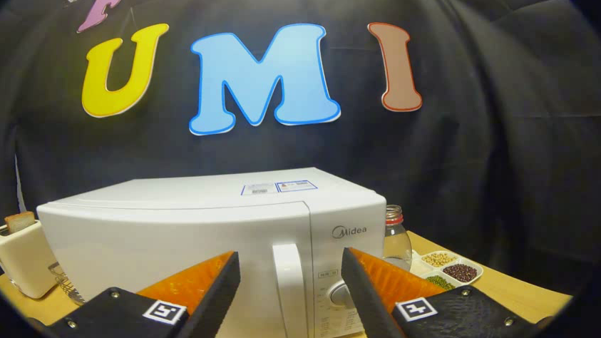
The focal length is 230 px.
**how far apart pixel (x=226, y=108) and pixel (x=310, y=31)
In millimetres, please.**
Roughly 303 millimetres.

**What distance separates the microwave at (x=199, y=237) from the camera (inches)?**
Approximately 7 inches.

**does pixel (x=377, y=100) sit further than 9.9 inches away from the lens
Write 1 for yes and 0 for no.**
1

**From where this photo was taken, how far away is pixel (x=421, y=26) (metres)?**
That's 0.53 metres.

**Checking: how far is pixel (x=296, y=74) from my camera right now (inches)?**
Around 19 inches.

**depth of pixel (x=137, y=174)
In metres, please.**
Maybe 0.47 metres.

